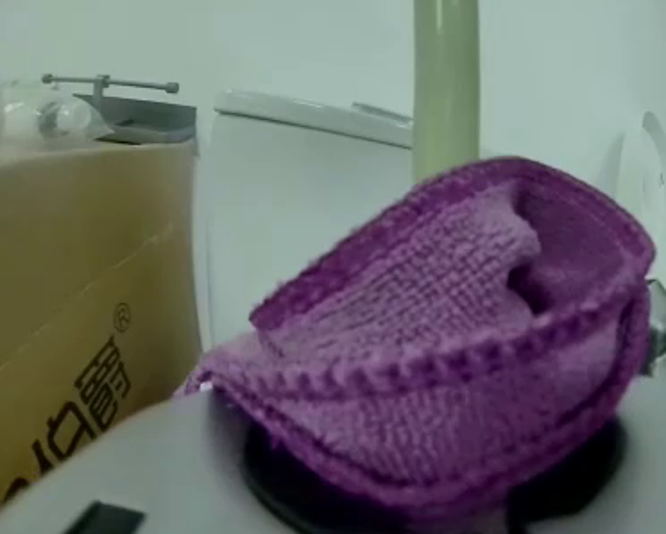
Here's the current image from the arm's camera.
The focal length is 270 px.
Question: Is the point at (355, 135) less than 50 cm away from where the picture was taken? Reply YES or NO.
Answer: YES

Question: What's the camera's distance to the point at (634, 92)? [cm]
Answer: 36.2 cm

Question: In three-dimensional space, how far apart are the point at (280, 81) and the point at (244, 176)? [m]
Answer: 0.266 m

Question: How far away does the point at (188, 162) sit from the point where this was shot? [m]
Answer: 0.428 m

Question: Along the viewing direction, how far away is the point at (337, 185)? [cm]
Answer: 27.7 cm

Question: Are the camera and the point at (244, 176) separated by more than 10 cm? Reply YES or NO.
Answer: YES

